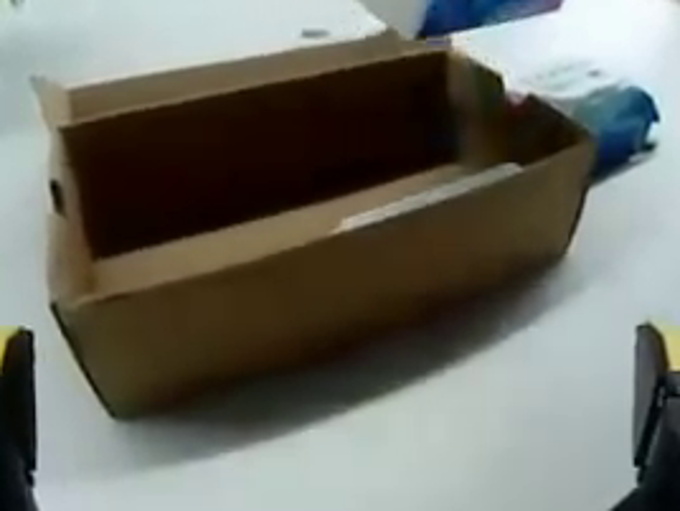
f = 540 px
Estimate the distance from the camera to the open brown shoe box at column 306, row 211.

That's 37.7 centimetres.

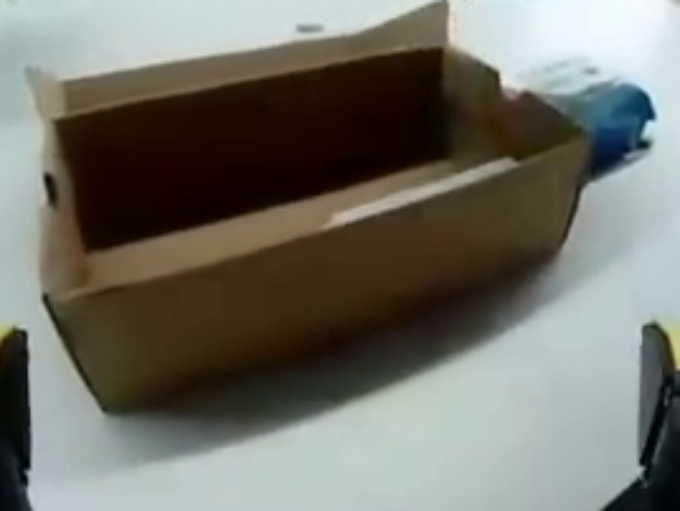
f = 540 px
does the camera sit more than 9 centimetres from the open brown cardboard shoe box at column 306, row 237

yes

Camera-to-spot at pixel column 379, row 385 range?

Somewhere near 27.2 centimetres.

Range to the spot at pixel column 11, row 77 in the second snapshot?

About 53.4 centimetres.

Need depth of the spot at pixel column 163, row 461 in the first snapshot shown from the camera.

Its depth is about 23.9 centimetres.

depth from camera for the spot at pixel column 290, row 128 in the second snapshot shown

The depth is 35.7 centimetres.

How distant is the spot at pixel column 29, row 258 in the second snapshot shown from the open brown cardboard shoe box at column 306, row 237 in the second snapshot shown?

It's about 22.3 centimetres.

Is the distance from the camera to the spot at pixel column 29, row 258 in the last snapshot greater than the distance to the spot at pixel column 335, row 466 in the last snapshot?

yes

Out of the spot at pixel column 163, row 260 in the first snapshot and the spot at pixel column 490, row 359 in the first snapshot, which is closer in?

The spot at pixel column 490, row 359 in the first snapshot, it seems.

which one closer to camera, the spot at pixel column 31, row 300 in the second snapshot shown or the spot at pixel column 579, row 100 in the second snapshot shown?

The spot at pixel column 31, row 300 in the second snapshot shown is the nearer one.

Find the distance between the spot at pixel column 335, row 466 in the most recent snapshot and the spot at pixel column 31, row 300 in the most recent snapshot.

Looks like 20.7 centimetres.

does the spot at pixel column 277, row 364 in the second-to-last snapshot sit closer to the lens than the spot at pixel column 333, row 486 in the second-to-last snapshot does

no

